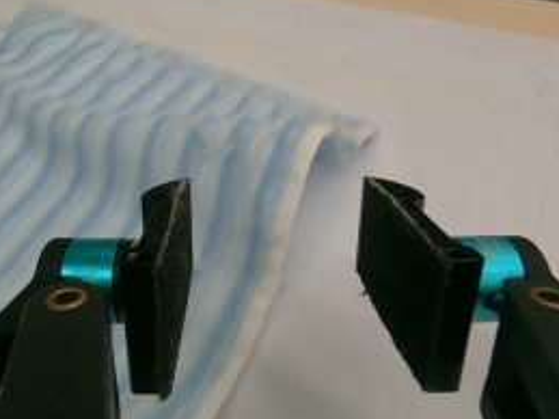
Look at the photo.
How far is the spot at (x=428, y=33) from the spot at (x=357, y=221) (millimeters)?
135mm

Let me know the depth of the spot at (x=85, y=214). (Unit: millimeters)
195mm

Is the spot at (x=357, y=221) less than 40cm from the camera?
yep

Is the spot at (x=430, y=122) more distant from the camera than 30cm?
nope

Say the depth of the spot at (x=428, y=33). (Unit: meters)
0.264m

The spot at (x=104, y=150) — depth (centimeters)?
21.8cm

